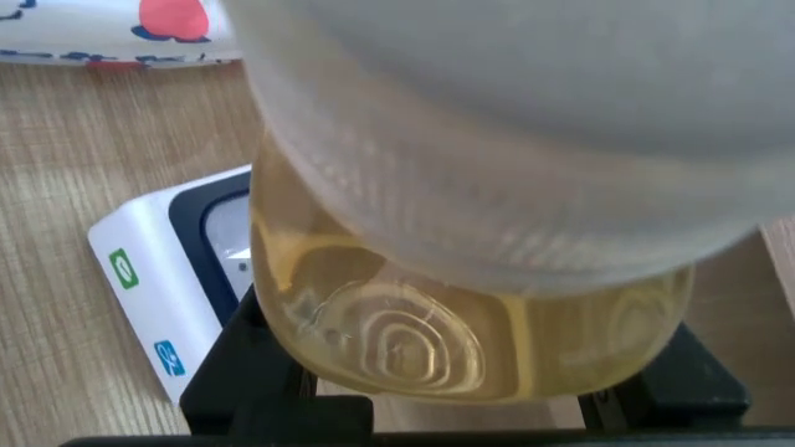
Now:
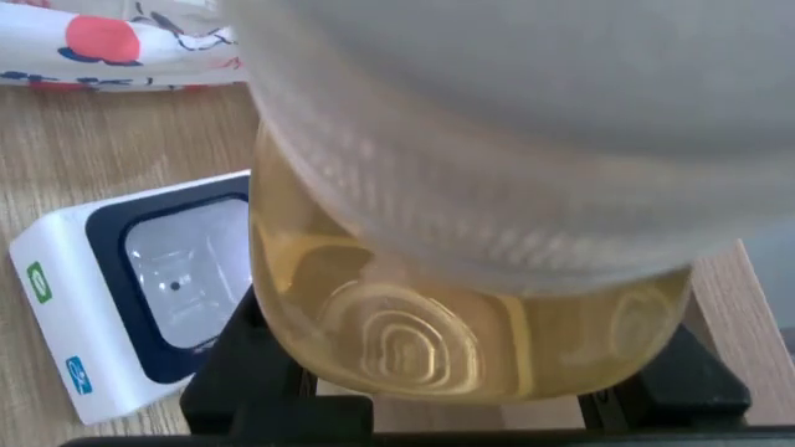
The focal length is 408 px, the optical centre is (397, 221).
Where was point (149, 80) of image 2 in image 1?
[202, 55]
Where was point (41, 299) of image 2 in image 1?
[126, 285]
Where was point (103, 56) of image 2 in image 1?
[174, 34]
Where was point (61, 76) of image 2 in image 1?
[120, 55]
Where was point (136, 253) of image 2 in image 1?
[215, 236]
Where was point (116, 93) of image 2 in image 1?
[165, 70]
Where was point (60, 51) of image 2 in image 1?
[133, 30]
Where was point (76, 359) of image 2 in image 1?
[166, 343]
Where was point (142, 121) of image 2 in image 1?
[192, 98]
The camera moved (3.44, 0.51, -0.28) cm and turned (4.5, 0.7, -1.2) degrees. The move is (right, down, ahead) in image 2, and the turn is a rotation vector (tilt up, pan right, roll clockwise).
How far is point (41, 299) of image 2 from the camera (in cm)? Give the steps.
In image 1: (126, 285)
Lens distortion: small
With the camera's turn undone = (126, 285) rotated by (-4.5, -0.7, 1.2) degrees = (113, 313)
Parallax in x = 113 - 41 = 72 px
Pixels from centre = 113 - 397 = -284 px
Depth = (focal length * move right - pixels from centre * move ahead) / parallax = (408 * 3.44 - (-284) * (-0.28)) / 72 = (1403.52 - 79.52) / 72 = 1324 / 72 = 18.4 cm
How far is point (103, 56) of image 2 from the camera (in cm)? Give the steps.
In image 1: (174, 34)
Lens distortion: small
With the camera's turn undone = (174, 34) rotated by (-4.5, -0.7, 1.2) degrees = (178, 66)
Parallax in x = 178 - 103 = 75 px
Pixels from centre = 178 - 397 = -219 px
Depth = (focal length * move right - pixels from centre * move ahead) / parallax = (408 * 3.44 - (-219) * (-0.28)) / 75 = (1403.52 - 61.32) / 75 = 1342.2 / 75 = 17.9 cm
